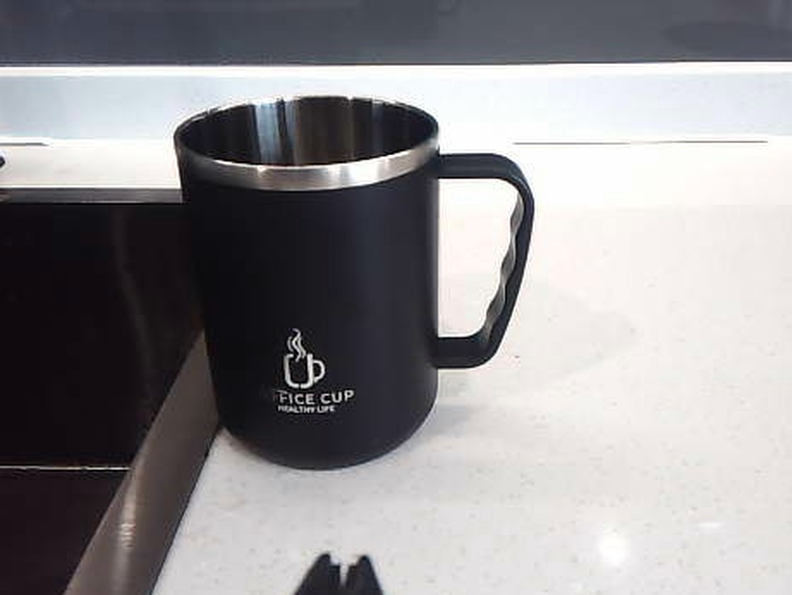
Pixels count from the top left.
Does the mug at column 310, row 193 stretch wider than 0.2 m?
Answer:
No.
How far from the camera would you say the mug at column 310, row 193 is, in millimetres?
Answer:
217 mm.
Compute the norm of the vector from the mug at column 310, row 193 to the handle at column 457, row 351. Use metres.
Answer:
0.092 m.
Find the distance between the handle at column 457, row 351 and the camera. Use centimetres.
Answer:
28.1 cm.
